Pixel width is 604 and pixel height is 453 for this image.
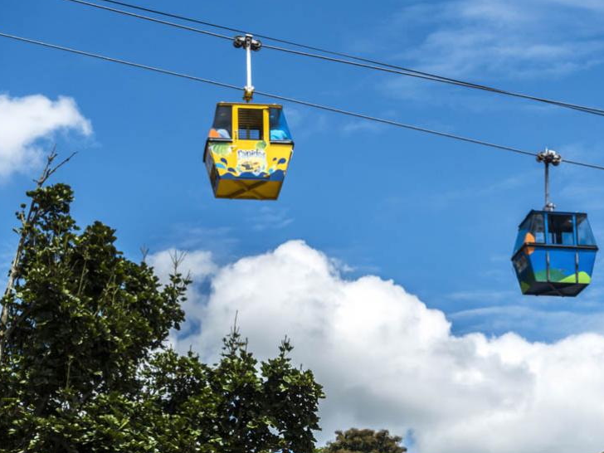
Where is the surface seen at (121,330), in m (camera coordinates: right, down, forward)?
(-4.65, 2.68, 27.12)

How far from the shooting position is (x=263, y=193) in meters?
20.3

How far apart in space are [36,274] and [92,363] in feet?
8.94

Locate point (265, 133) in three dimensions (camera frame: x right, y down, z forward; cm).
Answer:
(-70, -180, 2035)

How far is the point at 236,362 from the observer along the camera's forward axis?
3190 centimetres

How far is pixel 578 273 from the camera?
855 inches

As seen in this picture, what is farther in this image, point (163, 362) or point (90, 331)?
point (163, 362)

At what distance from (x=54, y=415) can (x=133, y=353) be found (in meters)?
2.58

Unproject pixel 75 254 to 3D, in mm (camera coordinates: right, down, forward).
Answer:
(-6227, 762, 28921)

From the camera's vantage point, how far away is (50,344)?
26.8m

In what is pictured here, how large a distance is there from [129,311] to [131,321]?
4.23 ft

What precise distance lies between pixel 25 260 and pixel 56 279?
2.82 meters

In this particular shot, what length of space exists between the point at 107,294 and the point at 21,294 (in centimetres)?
242

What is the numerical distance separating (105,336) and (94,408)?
182 cm

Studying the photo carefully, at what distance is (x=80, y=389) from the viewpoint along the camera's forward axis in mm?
27355

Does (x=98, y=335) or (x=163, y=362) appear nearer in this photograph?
(x=98, y=335)

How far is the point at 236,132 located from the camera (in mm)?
20238

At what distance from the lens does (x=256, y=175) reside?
1981 cm

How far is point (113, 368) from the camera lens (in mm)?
27616

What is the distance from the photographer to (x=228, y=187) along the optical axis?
19872 millimetres
